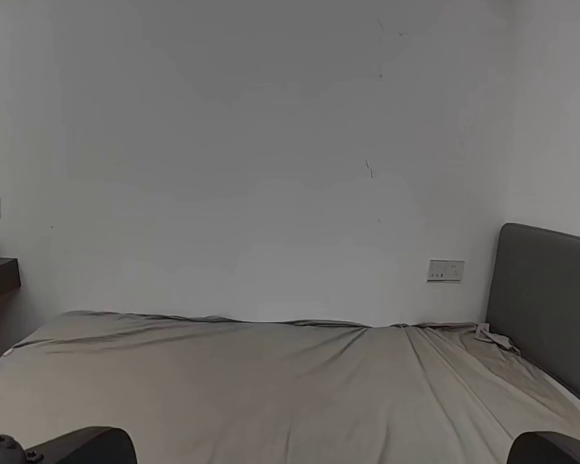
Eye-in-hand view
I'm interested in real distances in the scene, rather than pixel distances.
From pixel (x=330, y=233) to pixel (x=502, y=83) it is 1.09 m.
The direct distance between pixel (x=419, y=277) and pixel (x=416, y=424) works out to 0.77 m.
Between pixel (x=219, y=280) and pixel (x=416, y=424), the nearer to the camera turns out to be pixel (x=416, y=424).
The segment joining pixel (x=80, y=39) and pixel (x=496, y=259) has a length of 2.17 m.
